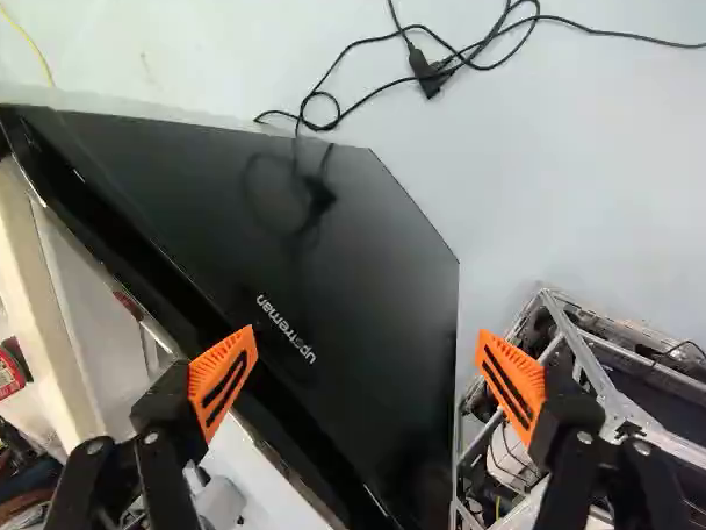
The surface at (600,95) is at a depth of 659 mm.
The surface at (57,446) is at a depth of 389 mm.
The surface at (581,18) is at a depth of 625 mm.
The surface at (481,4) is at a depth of 682 mm.
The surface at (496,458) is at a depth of 565 mm.
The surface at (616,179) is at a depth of 696 mm.
